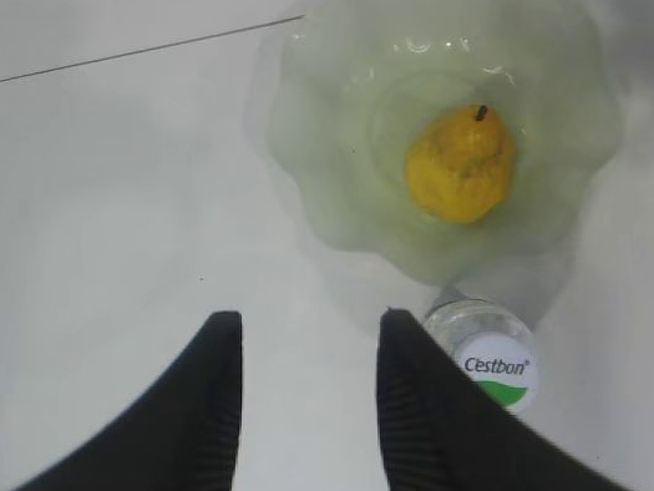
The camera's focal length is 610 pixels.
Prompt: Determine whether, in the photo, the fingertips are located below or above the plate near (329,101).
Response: below

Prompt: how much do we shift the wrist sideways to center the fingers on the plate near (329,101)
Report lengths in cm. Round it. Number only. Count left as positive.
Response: -2

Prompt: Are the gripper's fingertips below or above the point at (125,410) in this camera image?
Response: above

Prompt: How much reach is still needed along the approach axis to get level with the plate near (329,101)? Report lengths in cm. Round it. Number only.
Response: 34

